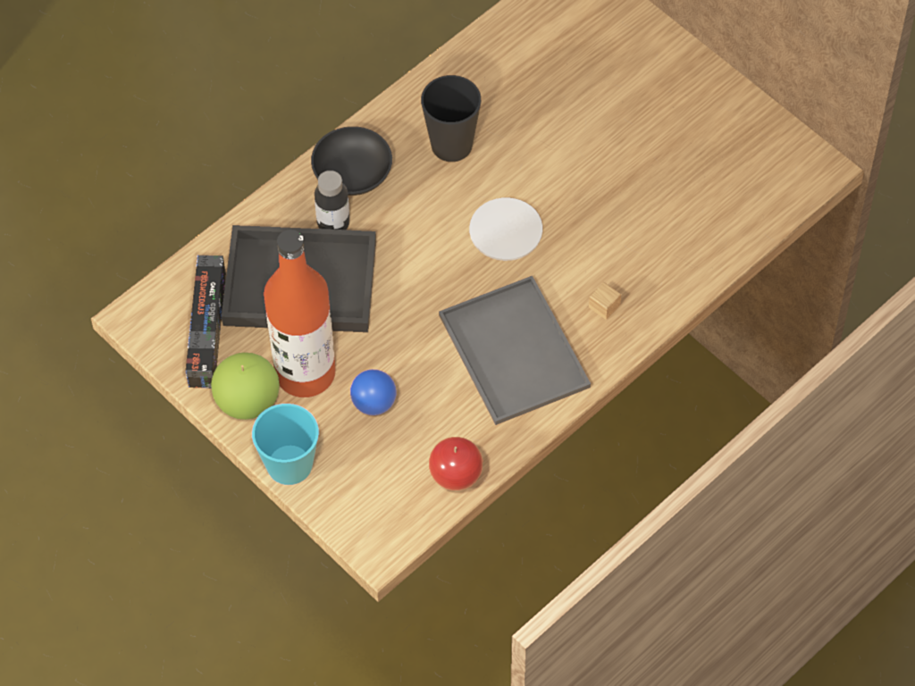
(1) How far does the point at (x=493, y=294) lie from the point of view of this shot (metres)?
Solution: 3.37
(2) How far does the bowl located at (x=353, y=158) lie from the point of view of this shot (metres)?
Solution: 3.48
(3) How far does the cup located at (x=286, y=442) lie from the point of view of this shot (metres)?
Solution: 3.26
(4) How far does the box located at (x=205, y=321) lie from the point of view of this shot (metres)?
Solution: 3.31
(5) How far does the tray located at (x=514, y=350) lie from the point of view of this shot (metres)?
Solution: 3.33
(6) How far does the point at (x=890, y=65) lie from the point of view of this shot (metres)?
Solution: 3.27
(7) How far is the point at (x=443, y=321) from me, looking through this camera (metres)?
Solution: 3.35
